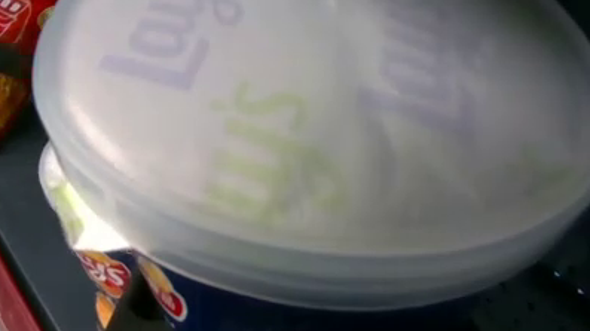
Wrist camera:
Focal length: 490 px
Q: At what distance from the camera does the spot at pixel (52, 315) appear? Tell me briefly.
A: From where the picture was taken, the spot at pixel (52, 315) is about 34.8 centimeters away.
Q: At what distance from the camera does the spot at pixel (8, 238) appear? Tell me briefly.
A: From where the picture was taken, the spot at pixel (8, 238) is about 39.0 centimeters away.
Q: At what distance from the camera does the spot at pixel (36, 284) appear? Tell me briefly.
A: From where the picture was taken, the spot at pixel (36, 284) is about 36.4 centimeters away.
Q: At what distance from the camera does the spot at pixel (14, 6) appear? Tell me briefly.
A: From where the picture was taken, the spot at pixel (14, 6) is about 45.0 centimeters away.
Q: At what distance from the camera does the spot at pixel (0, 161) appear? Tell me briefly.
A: From where the picture was taken, the spot at pixel (0, 161) is about 44.9 centimeters away.
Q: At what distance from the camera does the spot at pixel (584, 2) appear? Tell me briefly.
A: From where the picture was taken, the spot at pixel (584, 2) is about 31.2 centimeters away.
